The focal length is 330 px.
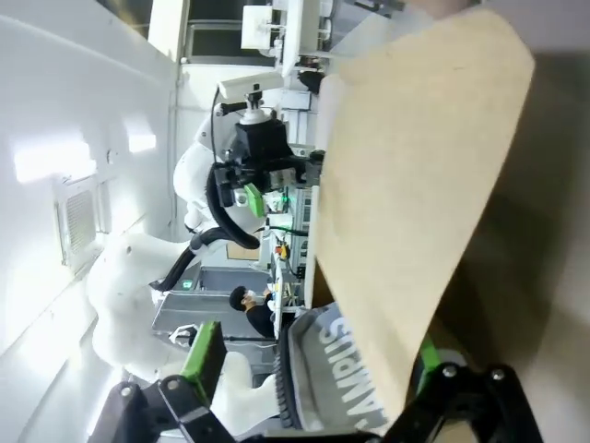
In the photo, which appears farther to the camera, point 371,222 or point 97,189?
point 97,189

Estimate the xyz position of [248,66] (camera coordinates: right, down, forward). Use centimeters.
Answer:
(-77.6, -268.8, 508.3)

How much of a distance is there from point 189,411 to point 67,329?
2.942 metres

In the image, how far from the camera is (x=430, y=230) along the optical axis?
138 millimetres

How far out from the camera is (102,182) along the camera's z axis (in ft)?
9.558

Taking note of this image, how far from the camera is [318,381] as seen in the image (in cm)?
26.1

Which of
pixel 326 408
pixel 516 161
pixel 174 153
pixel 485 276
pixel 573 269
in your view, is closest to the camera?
pixel 573 269

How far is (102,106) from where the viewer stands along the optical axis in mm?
2733

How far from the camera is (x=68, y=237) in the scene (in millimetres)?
2319

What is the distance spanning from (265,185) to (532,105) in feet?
0.956

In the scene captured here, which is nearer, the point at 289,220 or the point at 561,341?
the point at 561,341

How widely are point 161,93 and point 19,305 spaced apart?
3.769 metres

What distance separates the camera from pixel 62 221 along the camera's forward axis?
7.235 feet

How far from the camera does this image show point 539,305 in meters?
0.153

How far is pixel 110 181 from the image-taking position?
309.7 centimetres

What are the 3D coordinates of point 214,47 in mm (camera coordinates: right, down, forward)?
(-1349, -3020, 4908)

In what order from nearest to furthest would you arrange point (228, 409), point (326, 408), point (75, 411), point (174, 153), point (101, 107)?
1. point (326, 408)
2. point (228, 409)
3. point (75, 411)
4. point (101, 107)
5. point (174, 153)

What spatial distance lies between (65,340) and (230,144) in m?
2.709

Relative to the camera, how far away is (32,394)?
5.333 feet

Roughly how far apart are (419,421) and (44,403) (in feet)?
9.546

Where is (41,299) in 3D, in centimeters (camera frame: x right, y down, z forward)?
(-185.6, 51.9, 190.4)

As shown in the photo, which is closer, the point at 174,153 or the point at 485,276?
the point at 485,276

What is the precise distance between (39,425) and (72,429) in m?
0.524
